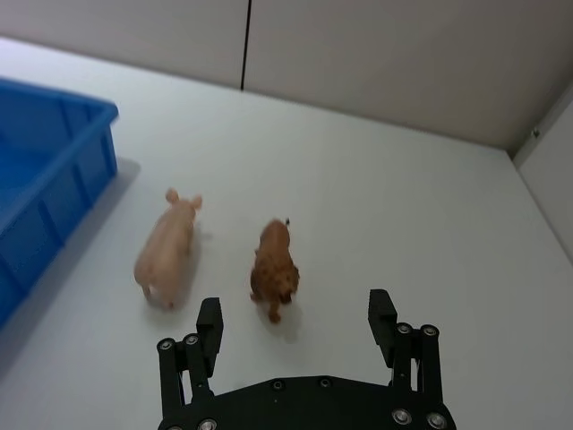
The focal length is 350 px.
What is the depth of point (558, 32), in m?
0.424
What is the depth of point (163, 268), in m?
0.238
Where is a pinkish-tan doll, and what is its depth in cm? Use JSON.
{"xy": [166, 255], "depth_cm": 24.3}
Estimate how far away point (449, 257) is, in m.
0.345
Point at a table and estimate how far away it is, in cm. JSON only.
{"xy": [403, 206], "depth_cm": 38.9}
